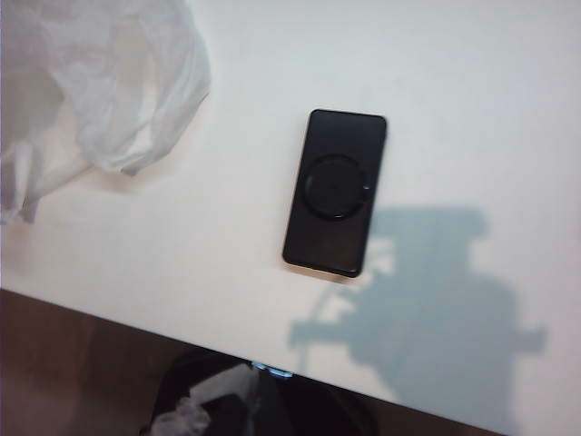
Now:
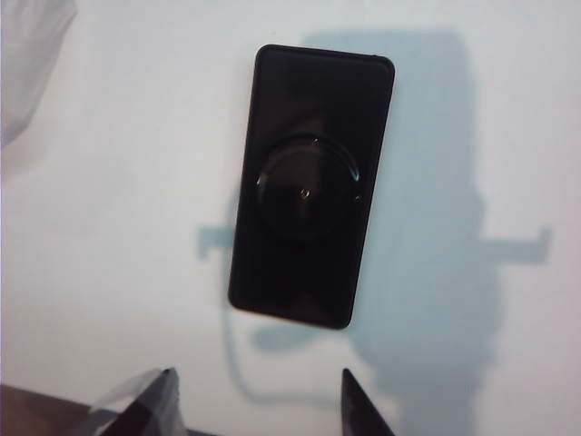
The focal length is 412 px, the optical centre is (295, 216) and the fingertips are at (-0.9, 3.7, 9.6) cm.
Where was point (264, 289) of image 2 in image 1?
[305, 246]
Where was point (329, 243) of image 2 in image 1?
[348, 217]
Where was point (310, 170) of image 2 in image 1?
[338, 173]
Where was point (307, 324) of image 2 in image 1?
[331, 275]
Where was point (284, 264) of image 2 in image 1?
[319, 231]
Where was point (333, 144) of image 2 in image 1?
[352, 159]
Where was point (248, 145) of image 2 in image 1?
[302, 160]
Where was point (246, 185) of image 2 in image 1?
[299, 182]
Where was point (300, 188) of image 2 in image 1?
[331, 183]
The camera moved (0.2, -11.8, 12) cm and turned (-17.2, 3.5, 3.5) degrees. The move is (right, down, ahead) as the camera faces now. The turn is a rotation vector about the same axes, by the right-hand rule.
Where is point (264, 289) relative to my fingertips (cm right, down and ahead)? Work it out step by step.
Same point in image 1: (305, 246)
Lens distortion: small
With the camera's turn undone = (305, 246) rotated by (17.2, -3.5, -3.5) degrees = (278, 121)
Parallax in y = 121 - 289 = -168 px
Pixels from centre = 121 - 216 = -95 px
Depth = (focal length × move down - pixels from centre × move ahead) / parallax = (412 × (-11.8) - (-95) × 12) / (-168) = (-4861.6 - (-1140)) / (-168) = -3721.6 / (-168) = 22.2 cm
Right of the camera = (x - centre x) × depth / focal length = (264 - 295) × 22.2 / 412 = -1.7 cm
Down from the camera = (y - centre y) × depth / focal length = (289 - 216) × 22.2 / 412 = 3.9 cm
From the fingertips = (right, down, depth) - fingertips = (-1.7, 3.9, 22.2) - (-0.9, 3.7, 9.6) = (-0.8, 0.2, 12.6) cm
Would closing now pinch that exact spot? no
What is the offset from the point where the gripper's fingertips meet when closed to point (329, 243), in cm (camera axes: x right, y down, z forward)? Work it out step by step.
Same point in image 1: (348, 217)
Lens distortion: small
With the camera's turn undone = (348, 217) rotated by (17.2, -3.5, -3.5) degrees = (320, 87)
Parallax in y = 87 - 243 = -156 px
Pixels from centre = 87 - 216 = -129 px
Depth = (focal length × move down - pixels from centre × move ahead) / parallax = (412 × (-11.8) - (-129) × 12) / (-156) = (-4861.6 - (-1548)) / (-156) = -3313.6 / (-156) = 21.2 cm
Right of the camera = (x - centre x) × depth / focal length = (329 - 295) × 21.2 / 412 = 1.7 cm
Down from the camera = (y - centre y) × depth / focal length = (243 - 216) × 21.2 / 412 = 1.4 cm
From the fingertips = (right, down, depth) - fingertips = (1.7, 1.4, 21.2) - (-0.9, 3.7, 9.6) = (2.6, -2.3, 11.6) cm
Would closing now pinch that exact spot? no
